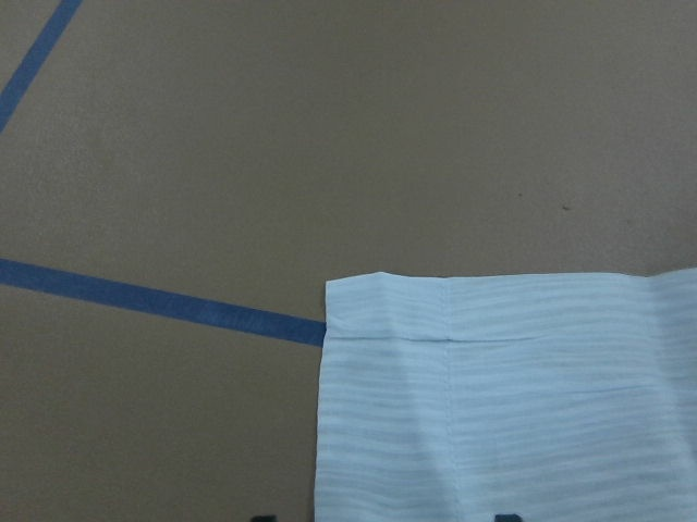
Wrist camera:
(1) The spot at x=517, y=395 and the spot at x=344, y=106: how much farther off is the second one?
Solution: Depth difference is 5.6 centimeters.
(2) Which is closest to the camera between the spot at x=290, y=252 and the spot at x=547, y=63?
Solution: The spot at x=290, y=252 is closer.
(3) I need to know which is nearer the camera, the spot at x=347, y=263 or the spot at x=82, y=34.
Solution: Pretty sure it's the spot at x=347, y=263.
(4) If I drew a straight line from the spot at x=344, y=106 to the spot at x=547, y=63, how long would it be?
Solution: Roughly 11.1 centimeters.
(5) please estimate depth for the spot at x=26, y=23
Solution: 25.1 centimeters, roughly.
